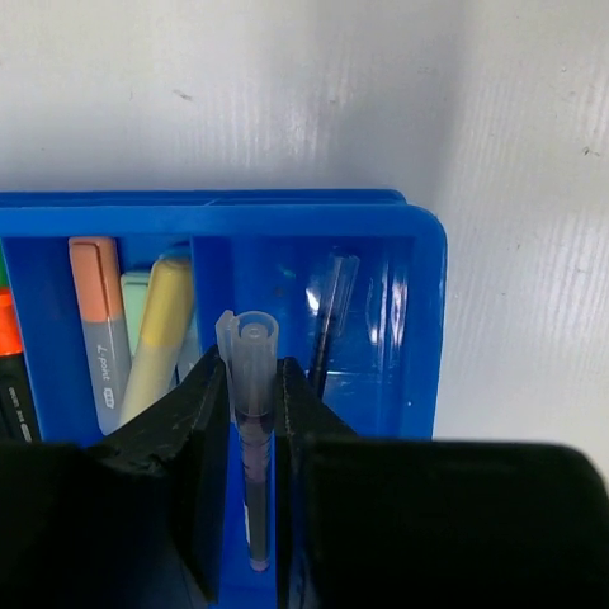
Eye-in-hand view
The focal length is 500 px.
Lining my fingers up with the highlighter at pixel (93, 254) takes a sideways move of 0.084m left.
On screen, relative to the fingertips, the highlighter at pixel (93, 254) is higher.
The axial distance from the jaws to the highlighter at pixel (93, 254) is 0.092m.
